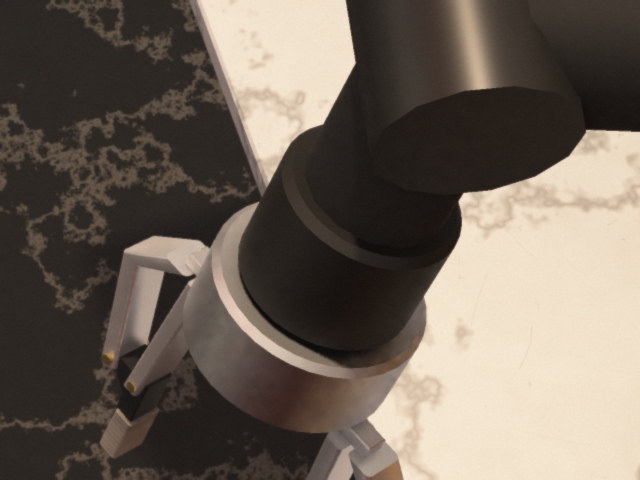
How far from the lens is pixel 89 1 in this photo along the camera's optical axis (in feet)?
6.92

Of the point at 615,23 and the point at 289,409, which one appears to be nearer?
the point at 615,23

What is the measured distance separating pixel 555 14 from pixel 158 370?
256mm

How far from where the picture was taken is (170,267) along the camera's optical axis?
0.80 m

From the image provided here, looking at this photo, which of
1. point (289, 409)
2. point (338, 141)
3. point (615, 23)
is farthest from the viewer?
point (289, 409)

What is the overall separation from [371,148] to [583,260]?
55.0 centimetres

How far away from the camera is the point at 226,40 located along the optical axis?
1247mm

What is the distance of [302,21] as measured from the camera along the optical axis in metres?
1.25

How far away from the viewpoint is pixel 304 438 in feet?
6.28

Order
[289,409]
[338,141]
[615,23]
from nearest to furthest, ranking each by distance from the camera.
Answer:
1. [615,23]
2. [338,141]
3. [289,409]

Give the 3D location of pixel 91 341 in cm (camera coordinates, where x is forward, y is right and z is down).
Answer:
(195.0, -20.5, 9.1)

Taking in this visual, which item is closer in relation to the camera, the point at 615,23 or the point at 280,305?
the point at 615,23

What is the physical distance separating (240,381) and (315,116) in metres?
0.49

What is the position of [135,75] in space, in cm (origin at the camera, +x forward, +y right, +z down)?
(207.4, -17.6, -15.7)

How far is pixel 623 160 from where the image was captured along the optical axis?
1219 mm

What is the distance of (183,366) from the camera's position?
6.370 ft

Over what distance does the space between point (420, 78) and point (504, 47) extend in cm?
2.6

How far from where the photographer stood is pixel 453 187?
68.6 centimetres

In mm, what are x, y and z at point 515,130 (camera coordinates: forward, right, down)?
(657, 59, -33)

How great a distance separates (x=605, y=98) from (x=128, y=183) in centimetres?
139.6

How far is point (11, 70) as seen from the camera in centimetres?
207.3
